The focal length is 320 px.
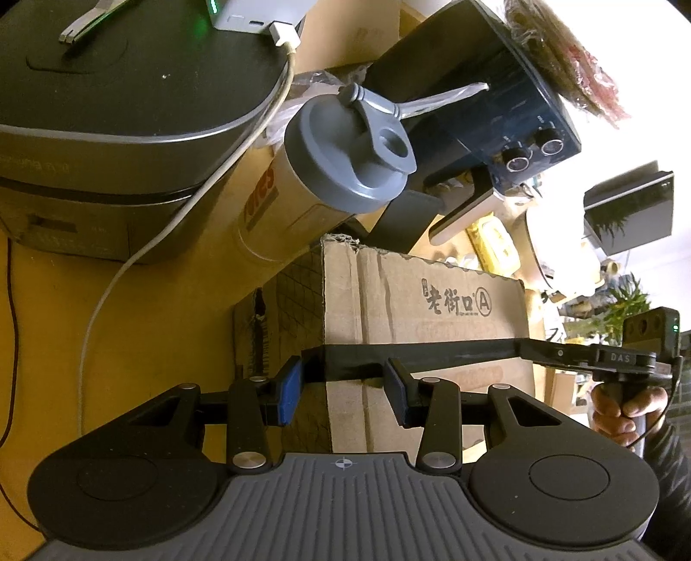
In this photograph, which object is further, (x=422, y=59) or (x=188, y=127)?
(x=422, y=59)

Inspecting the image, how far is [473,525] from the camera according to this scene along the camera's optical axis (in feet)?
0.135

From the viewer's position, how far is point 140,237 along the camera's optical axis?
0.170m

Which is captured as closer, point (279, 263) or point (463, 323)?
point (463, 323)

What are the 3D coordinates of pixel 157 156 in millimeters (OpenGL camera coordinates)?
(-76, 55, -107)

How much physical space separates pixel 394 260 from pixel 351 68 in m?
0.408

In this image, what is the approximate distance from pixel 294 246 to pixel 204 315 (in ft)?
0.346

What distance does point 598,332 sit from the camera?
141.6 cm

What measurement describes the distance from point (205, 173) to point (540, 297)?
2.090 ft

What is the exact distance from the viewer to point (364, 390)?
0.139m

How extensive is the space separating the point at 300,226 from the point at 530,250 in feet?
1.731

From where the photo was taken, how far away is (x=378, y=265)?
0.160 m

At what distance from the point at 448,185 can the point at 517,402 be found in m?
0.402

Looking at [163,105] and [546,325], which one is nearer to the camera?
[163,105]

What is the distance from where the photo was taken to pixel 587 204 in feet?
3.364

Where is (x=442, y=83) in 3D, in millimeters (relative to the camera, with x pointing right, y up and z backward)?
(117, 242, -304)

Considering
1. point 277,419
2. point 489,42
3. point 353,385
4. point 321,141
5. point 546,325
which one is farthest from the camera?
point 546,325

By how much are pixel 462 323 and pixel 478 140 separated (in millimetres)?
256

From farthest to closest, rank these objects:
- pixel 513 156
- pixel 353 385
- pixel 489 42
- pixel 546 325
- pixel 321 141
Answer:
1. pixel 546 325
2. pixel 513 156
3. pixel 489 42
4. pixel 321 141
5. pixel 353 385

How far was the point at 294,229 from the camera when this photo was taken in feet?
0.816

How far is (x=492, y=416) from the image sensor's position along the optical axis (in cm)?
7.9

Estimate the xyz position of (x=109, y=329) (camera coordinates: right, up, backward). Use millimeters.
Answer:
(-201, -33, -222)

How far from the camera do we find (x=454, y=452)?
0.062m
